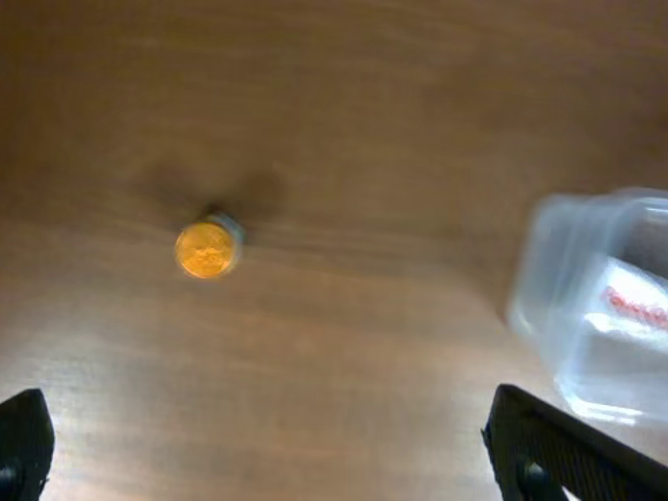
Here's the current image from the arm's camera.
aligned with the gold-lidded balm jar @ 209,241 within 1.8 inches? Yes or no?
No.

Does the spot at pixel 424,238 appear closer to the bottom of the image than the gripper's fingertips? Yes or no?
No.

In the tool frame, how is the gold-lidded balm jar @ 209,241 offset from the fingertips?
1.8 inches to the left, then 2.3 inches down, then 8.4 inches forward.

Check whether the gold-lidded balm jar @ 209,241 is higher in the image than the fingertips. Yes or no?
Yes.

